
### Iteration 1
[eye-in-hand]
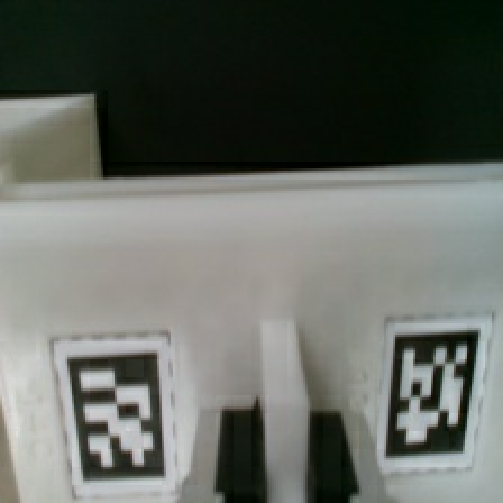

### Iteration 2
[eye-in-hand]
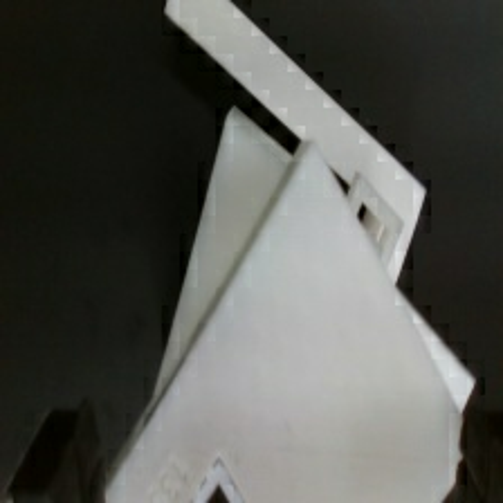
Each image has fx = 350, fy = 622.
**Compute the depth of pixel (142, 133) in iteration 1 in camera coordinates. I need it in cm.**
12.9

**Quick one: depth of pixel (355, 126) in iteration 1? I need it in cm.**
12.8


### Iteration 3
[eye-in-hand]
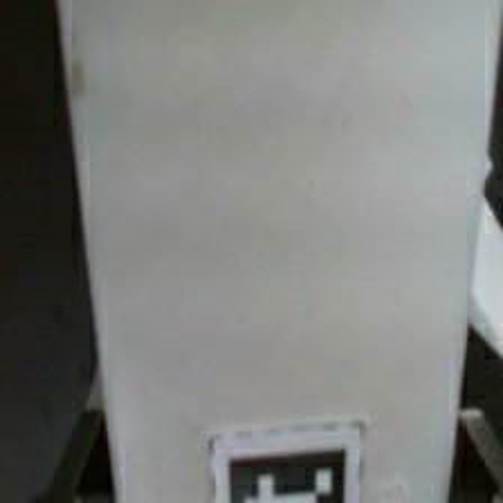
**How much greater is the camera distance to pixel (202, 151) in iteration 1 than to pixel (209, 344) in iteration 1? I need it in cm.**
2.4

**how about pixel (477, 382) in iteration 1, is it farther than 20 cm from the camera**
No

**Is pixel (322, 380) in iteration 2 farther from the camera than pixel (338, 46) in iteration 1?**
No

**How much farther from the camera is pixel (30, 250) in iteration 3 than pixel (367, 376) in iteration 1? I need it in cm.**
10.4

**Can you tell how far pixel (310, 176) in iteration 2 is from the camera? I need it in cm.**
9.0

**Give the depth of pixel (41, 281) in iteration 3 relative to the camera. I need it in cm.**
21.8

